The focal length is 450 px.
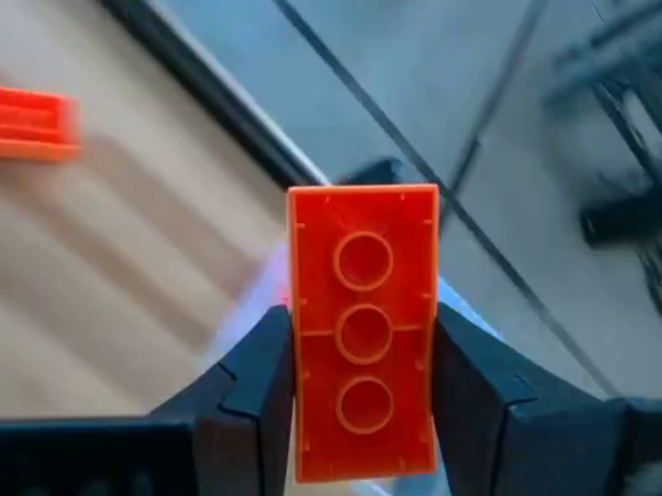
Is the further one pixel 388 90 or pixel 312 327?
pixel 388 90

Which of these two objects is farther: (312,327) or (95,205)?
(95,205)

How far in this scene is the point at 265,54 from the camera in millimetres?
1499

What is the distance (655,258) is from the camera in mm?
3025

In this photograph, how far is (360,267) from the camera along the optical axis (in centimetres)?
9.7

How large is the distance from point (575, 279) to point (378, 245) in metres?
2.669

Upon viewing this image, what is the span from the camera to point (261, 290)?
319 mm

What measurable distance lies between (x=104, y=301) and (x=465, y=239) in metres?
1.787

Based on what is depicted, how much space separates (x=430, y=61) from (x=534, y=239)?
100.6 cm

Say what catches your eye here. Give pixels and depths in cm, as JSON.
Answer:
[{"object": "orange-red block", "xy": [362, 331], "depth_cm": 9.8}]

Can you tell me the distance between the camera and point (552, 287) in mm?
2246

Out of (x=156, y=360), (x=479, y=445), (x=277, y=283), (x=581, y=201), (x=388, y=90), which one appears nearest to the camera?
(x=479, y=445)

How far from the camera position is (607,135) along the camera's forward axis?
2888 millimetres

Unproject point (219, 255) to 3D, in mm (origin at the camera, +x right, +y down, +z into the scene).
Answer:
(-77, 5, 306)

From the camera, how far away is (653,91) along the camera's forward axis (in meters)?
2.340

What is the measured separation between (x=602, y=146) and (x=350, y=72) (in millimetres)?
2044

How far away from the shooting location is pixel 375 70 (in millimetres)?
1841

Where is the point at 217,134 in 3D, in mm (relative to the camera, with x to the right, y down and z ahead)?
(-85, -85, 331)
